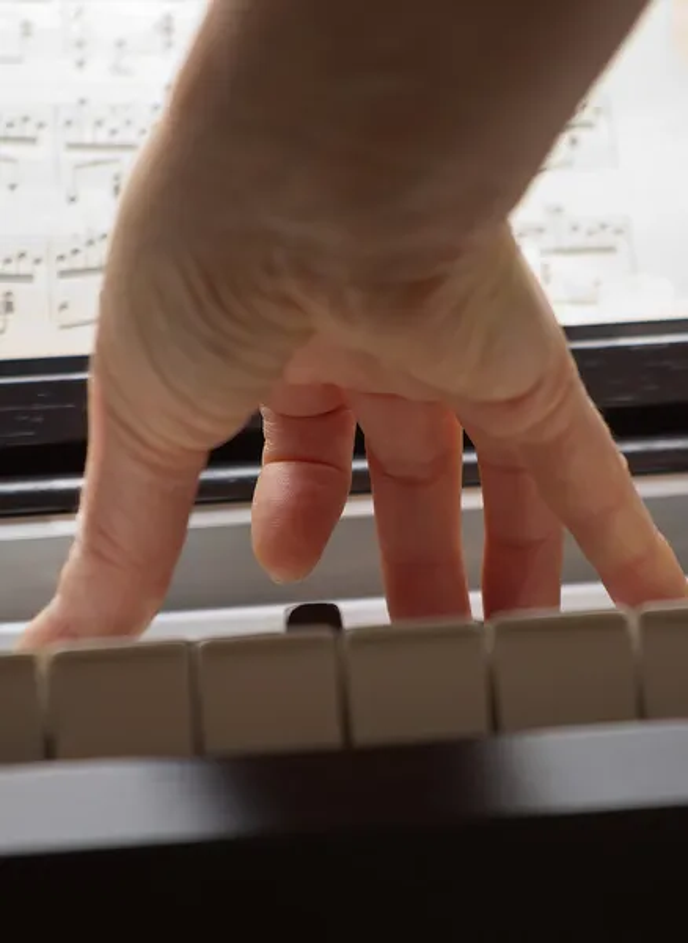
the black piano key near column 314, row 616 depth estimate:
313 mm.
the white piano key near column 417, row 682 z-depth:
247 mm.
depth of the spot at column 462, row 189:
248 mm.
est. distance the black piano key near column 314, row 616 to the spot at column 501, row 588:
57 mm.
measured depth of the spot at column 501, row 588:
352 mm.
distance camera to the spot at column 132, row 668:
247 mm.
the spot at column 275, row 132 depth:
242 mm.
